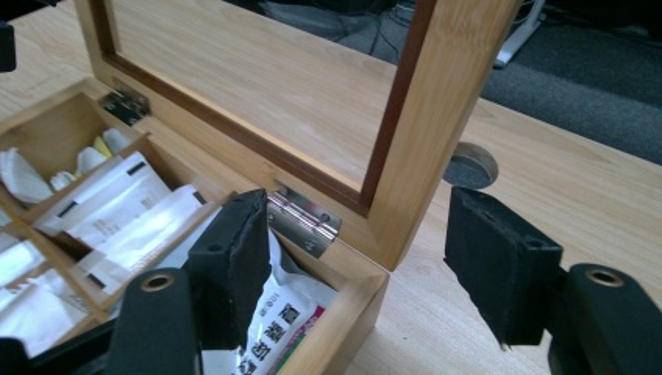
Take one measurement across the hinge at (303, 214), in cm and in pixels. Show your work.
Actual span ≈ 1.9 cm
Edges: (289, 238), (311, 202)
Apparent span = √((311 − 289)² + (238 − 202)²) = 42 px
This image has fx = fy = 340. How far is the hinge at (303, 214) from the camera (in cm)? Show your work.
Distance from the camera = focal length × actual span / apparent span = 340 × 1.9 / 42 = 15.4 cm
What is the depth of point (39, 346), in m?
0.144
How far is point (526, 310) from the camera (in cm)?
6.9
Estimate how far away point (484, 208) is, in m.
0.081
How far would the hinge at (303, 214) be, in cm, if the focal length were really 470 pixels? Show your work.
Distance from the camera = focal length × actual span / apparent span = 470 × 1.9 / 42 = 21.3 cm
